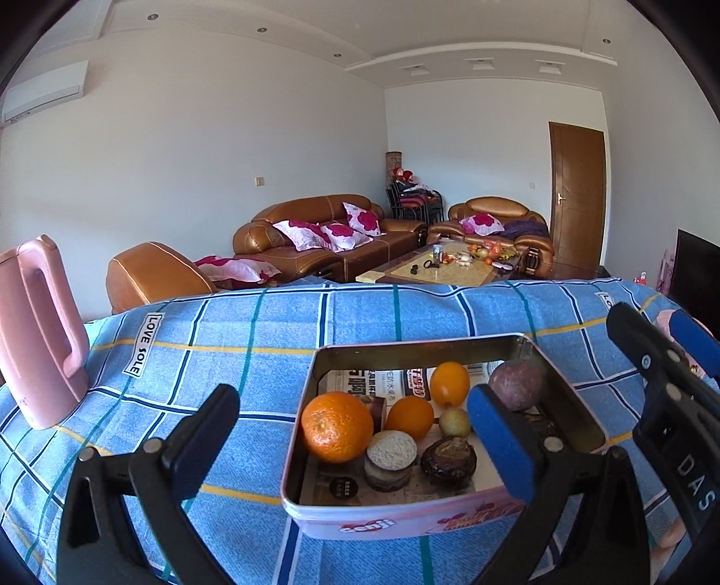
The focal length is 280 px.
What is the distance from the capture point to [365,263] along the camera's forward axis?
7.639ft

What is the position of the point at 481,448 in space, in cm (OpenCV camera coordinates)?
(9.6, 10.4, 16.9)

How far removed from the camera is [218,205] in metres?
2.12

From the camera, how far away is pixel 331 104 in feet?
9.29

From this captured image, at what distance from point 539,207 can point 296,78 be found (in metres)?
3.61

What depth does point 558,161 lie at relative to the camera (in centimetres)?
265.2

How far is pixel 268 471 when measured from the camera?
0.549 feet

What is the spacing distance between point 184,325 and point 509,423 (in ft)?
1.10

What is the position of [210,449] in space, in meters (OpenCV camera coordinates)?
(-0.047, 0.047, 0.074)

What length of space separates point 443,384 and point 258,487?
0.529ft

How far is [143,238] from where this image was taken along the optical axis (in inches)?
64.45

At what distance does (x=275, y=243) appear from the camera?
7.237 ft

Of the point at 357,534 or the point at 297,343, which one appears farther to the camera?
the point at 297,343

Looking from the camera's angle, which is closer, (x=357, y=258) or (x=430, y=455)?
(x=430, y=455)

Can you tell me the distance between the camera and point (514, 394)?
0.569 feet

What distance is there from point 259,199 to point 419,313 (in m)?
2.60

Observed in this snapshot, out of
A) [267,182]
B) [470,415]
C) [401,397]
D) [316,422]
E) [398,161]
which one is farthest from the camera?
[398,161]

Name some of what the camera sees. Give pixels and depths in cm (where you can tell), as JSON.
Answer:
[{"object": "pale-topped cake", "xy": [390, 458], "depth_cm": 14.6}, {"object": "coffee table", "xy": [444, 270], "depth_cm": 155.3}, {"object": "pink rectangular tin", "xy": [383, 522], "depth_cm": 10.5}, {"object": "purple passion fruit", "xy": [517, 383], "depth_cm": 17.4}, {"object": "pink kettle", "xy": [38, 333]}, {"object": "small yellow-green fruit", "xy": [455, 422], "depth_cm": 17.8}]
